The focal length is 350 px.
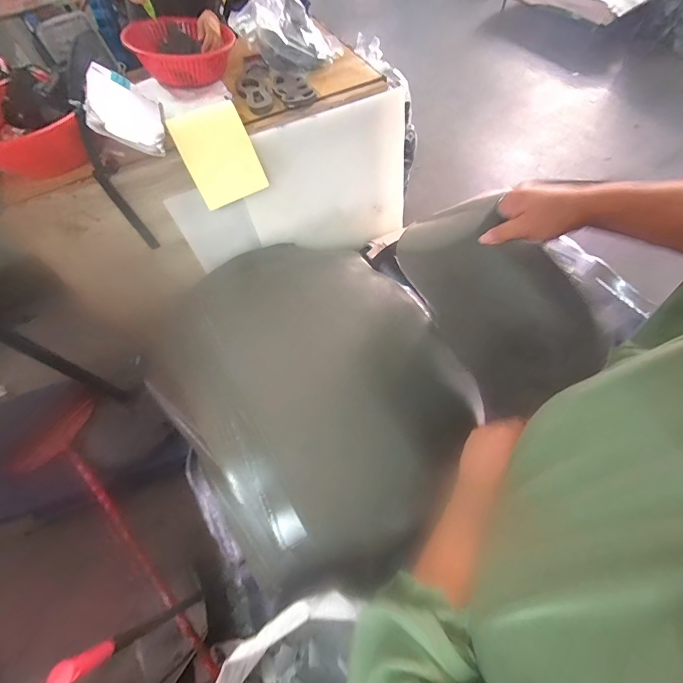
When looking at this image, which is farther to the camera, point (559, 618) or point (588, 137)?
point (588, 137)

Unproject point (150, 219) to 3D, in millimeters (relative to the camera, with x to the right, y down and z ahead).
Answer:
(-624, -399, 1136)

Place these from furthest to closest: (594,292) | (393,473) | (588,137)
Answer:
(588,137)
(594,292)
(393,473)

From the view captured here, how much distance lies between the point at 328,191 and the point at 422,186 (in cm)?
51.7

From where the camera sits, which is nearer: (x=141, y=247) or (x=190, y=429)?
(x=190, y=429)

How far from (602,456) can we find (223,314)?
1303 millimetres

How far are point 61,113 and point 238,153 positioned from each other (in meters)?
0.471

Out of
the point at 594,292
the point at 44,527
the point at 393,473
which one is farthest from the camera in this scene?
the point at 44,527

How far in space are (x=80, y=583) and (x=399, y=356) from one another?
1372mm

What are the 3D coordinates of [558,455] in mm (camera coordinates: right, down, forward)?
(157, 83, 253)

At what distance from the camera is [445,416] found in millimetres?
957

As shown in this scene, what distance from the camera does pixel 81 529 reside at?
4.151ft

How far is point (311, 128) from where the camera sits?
1.102 m

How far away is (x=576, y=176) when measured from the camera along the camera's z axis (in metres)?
2.115

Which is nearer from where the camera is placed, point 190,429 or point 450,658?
point 450,658

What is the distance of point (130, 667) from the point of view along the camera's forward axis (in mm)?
1118

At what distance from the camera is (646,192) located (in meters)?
0.347

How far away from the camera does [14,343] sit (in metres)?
0.849

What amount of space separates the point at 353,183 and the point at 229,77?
619 millimetres

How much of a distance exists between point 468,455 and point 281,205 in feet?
3.657

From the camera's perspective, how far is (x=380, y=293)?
3.687 feet

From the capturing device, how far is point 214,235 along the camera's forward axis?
1.243m

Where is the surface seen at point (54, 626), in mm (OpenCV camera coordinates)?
(-970, 963, 1176)
